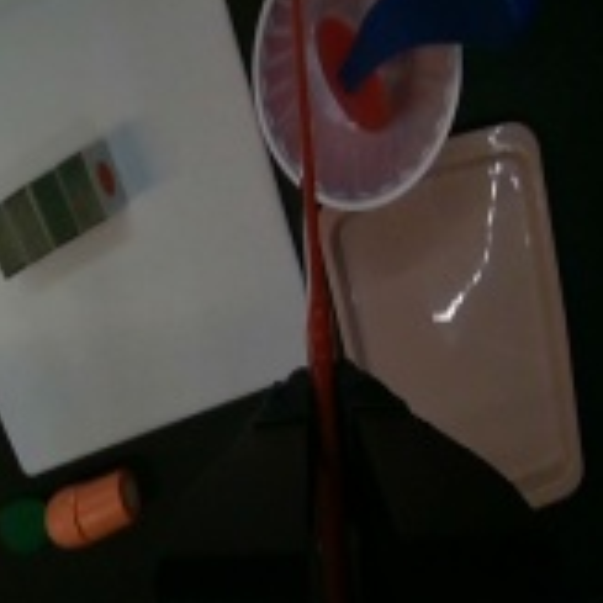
The camera is separated from the spot at pixel (331, 146) by 38.2 centimeters.
The camera sees the pink tray at (479, 283) at a depth of 42.3 centimeters.
A straight line from the spot at pixel (112, 493) to the pink tray at (479, 283) would be 30.9 centimeters long.
From where the picture was taken, the spot at pixel (109, 453) is about 47.6 centimeters away.
The spot at pixel (98, 157) is at a depth of 42.4 centimeters.
The spot at pixel (571, 90) lies at roughly 39.7 centimeters from the camera.
